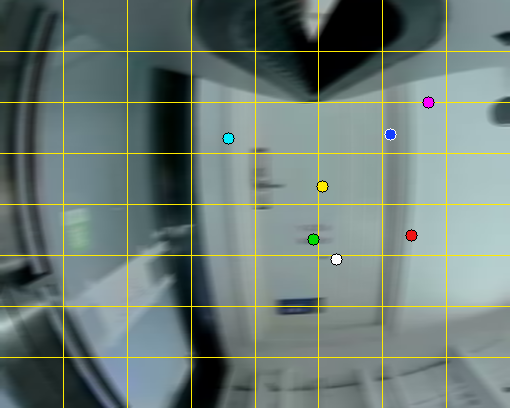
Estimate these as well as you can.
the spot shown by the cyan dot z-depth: 1098 millimetres
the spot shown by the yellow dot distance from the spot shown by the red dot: 624 millimetres
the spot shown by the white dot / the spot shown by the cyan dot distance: 912 millimetres
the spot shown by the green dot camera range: 1142 millimetres
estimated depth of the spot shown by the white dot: 1135 millimetres
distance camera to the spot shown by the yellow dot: 1092 millimetres
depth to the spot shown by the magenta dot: 848 millimetres
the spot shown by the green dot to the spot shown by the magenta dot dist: 1060 millimetres
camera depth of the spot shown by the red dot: 982 millimetres
